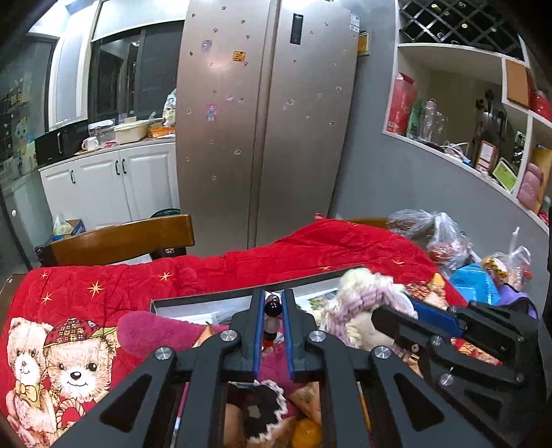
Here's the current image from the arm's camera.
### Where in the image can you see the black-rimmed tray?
column 207, row 297

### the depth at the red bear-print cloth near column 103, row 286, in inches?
10.1 inches

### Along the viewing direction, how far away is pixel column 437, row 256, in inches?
15.7 inches

